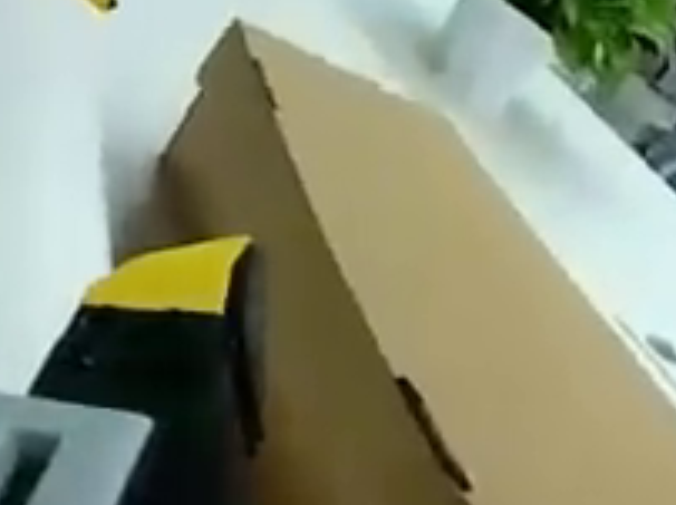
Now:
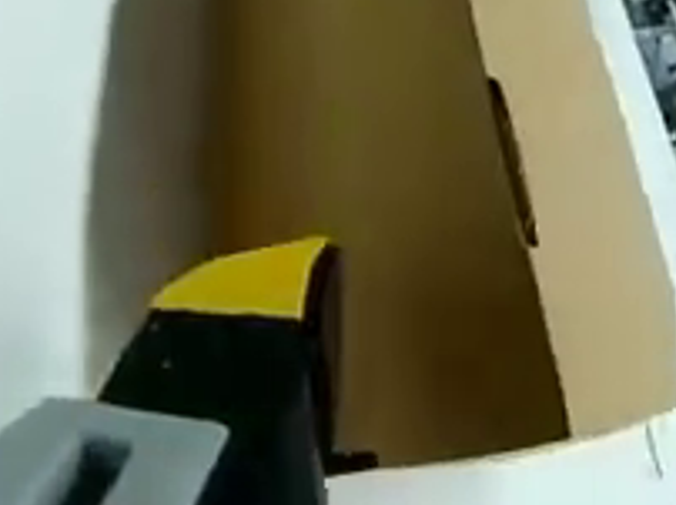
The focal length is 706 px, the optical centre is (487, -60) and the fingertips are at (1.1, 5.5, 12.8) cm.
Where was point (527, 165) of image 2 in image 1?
[443, 434]
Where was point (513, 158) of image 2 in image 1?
[431, 432]
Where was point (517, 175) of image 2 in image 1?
[436, 443]
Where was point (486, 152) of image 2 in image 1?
[410, 435]
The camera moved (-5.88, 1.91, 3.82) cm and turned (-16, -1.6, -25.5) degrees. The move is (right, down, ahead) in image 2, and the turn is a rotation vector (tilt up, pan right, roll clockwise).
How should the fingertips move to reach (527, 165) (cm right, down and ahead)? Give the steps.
Match in image 1: (443, 434)
Lens distortion: too large to triangulate
Estimated depth ≈ 15.1 cm
Right of the camera ≈ 0.9 cm
Down from the camera ≈ 5.0 cm
From the fingertips = (right, down, depth) - fingertips = (0.9, 5.0, 15.1) - (1.1, 5.5, 12.8) = (-0.2, -0.5, 2.3) cm
If I closed now, would that point be between the fingertips? no
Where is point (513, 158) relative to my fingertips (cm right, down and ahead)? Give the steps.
Match in image 1: (431, 432)
Lens distortion: too large to triangulate
Estimated depth ≈ 14.6 cm
Right of the camera ≈ 0.6 cm
Down from the camera ≈ 4.7 cm
From the fingertips = (right, down, depth) - fingertips = (0.6, 4.7, 14.6) - (1.1, 5.5, 12.8) = (-0.5, -0.8, 1.8) cm
If I closed now, would that point be between the fingertips? no
